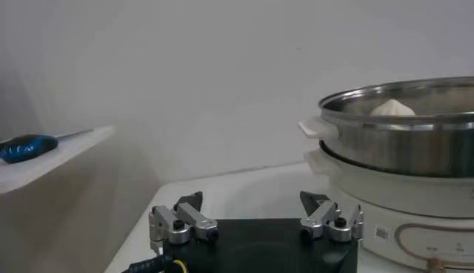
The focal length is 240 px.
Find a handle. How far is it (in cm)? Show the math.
Pixel: (320, 130)
Endpoints: (300, 128), (336, 128)
Apparent span = 336 − 300 = 36 px
True span ≈ 5.5 cm
Distance from the camera = focal length × true span ÷ apparent span = 240 × 5.5 ÷ 36 = 36.7 cm
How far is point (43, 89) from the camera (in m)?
0.659
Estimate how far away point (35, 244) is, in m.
0.801
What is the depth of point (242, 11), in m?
0.615
